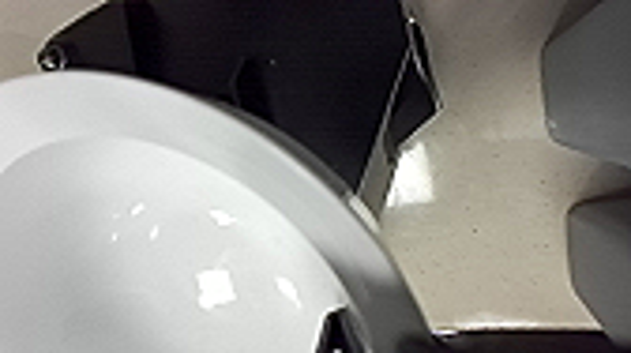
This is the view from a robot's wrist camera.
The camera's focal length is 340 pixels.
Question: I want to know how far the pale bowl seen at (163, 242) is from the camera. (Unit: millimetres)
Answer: 160mm.

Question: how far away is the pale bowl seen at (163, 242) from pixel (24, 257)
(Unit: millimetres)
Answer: 63mm.

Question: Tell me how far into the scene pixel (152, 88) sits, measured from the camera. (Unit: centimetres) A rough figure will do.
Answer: 11cm.

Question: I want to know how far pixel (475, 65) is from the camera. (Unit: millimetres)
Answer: 650mm.

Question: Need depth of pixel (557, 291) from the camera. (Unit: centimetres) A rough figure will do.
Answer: 67cm.

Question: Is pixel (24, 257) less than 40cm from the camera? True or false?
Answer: True.

